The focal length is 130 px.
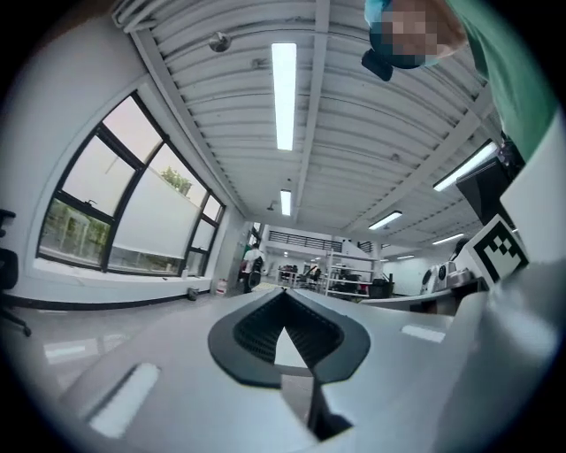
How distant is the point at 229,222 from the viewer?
3.85 meters

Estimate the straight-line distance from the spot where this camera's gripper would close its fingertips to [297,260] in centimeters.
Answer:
521.4

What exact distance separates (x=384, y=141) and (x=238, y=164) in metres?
2.56

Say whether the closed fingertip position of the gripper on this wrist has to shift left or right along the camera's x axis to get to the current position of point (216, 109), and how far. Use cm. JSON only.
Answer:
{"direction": "left", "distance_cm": 91.9}

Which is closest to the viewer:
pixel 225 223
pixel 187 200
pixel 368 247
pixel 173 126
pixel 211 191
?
pixel 173 126

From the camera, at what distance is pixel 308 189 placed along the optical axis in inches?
116.26

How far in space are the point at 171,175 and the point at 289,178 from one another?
89.22 inches

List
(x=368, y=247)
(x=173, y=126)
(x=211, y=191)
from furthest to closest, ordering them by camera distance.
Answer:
(x=368, y=247)
(x=211, y=191)
(x=173, y=126)

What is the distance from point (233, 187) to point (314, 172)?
7.172 feet

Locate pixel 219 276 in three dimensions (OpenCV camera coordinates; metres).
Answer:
(-1.624, 1.410, 3.194)

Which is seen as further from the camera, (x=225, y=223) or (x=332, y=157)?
(x=225, y=223)

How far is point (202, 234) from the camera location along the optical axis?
3.12m

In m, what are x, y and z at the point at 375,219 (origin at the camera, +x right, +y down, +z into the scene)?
(2.746, -0.098, 3.411)

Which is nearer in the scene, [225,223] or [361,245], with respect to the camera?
[225,223]

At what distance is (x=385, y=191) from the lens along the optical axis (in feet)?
7.62

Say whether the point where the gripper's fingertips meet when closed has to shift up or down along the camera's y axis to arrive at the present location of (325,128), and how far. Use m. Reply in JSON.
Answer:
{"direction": "up", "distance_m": 1.310}

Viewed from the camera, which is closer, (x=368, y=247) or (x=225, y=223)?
(x=225, y=223)

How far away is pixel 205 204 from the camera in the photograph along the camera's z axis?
117.24 inches

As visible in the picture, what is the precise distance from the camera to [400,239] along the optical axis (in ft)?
12.66

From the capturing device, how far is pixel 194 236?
8.956 ft

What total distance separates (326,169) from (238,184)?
7.219 ft

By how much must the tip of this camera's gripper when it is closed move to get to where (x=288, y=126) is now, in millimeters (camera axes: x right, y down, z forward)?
(73, -1106, 1141)

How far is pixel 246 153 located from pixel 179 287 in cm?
285.2

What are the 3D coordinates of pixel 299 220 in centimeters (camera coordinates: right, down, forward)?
(65.9, -9.2, 481.9)

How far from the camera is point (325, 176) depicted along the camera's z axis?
2.41 metres

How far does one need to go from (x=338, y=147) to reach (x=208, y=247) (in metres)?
3.79

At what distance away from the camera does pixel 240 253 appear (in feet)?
12.76
